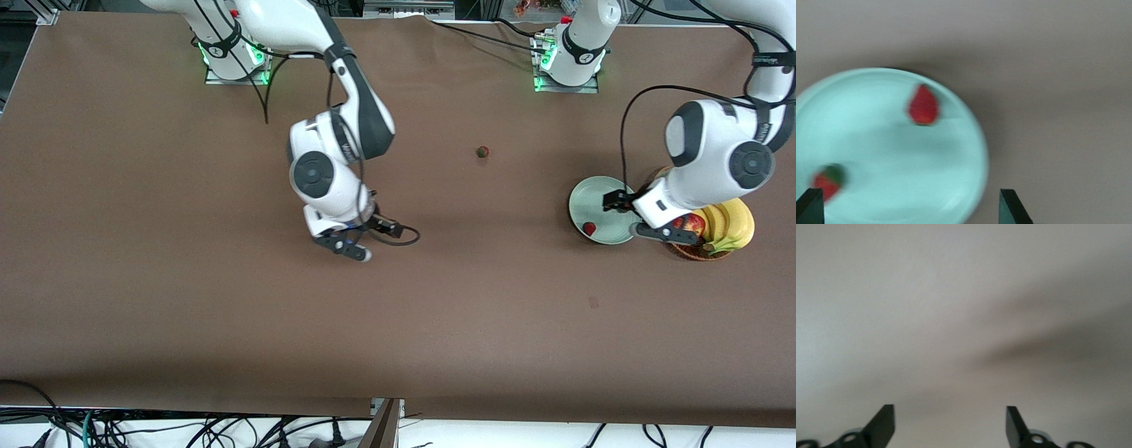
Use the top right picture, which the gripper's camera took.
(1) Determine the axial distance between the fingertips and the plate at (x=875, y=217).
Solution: About 0.144 m.
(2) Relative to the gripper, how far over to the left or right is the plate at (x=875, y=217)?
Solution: 0.049 m left.
